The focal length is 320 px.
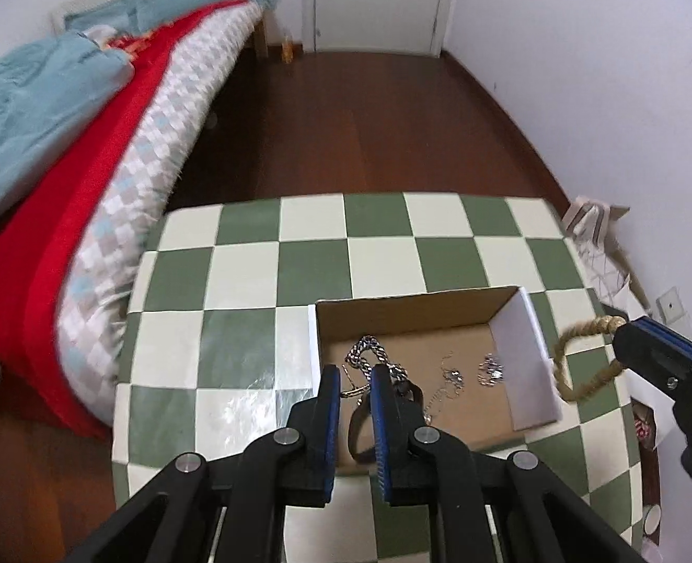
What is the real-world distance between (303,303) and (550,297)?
0.279m

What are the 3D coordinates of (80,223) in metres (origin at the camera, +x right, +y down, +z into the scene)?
(-0.348, -0.078, 0.307)

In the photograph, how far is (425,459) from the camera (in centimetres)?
7.1

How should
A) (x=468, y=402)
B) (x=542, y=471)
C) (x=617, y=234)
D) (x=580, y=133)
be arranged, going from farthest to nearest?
(x=580, y=133) > (x=617, y=234) > (x=468, y=402) > (x=542, y=471)

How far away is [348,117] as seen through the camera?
4.074 feet

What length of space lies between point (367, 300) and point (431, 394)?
10.8 cm

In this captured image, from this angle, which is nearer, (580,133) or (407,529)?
(407,529)

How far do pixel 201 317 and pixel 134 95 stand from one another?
0.545 m

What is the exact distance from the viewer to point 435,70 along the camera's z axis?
5.352 ft

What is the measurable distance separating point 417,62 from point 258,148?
1345mm

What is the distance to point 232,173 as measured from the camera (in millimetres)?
1033

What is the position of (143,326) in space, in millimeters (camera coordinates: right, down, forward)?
(-210, 46, 284)

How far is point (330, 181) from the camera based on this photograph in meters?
1.018

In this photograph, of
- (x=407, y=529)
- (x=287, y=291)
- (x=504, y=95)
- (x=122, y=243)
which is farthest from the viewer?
(x=504, y=95)

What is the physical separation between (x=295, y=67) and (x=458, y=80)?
0.970m

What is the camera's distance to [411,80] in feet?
4.940

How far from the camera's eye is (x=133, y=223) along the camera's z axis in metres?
0.367

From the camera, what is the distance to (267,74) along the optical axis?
150.2cm

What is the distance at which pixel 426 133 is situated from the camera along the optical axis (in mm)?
1210

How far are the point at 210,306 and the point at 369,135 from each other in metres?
1.080

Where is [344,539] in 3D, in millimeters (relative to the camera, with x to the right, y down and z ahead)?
(-3, 207, 197)

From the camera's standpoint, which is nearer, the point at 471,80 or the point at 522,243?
the point at 522,243

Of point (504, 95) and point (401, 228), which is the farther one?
point (504, 95)
